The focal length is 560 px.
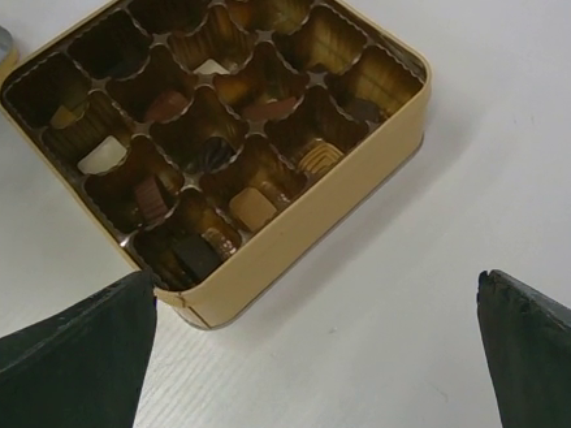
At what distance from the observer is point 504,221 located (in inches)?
12.05

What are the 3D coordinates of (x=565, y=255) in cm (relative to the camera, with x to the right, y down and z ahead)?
(15.1, 2.2, 29.3)

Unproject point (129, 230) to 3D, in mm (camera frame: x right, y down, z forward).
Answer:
(-76, 8, 281)

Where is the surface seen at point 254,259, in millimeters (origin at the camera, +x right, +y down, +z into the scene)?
(-14, 22, 268)

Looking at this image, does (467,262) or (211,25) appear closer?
(467,262)

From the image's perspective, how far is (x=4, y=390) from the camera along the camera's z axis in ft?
0.263

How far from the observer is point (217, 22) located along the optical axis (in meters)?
0.337

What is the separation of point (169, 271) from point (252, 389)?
73 millimetres

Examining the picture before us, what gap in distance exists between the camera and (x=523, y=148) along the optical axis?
324 mm

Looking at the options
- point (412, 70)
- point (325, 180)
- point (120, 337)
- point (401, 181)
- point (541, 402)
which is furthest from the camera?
point (401, 181)

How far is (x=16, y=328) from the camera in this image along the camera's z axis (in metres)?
0.318

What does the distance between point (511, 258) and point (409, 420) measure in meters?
0.103

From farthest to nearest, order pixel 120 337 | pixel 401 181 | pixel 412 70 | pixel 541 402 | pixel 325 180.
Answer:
pixel 401 181 → pixel 412 70 → pixel 325 180 → pixel 120 337 → pixel 541 402

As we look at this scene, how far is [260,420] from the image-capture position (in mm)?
278

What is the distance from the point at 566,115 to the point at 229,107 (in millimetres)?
202

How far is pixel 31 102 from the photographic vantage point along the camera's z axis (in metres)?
0.332

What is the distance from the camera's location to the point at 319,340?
0.291 metres

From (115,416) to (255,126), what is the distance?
187mm

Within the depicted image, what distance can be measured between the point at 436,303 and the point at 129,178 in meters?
0.175

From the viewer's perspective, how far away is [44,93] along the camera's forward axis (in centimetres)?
33.6

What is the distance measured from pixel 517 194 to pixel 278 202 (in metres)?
0.135

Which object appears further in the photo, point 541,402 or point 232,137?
point 232,137

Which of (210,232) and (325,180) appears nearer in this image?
(325,180)
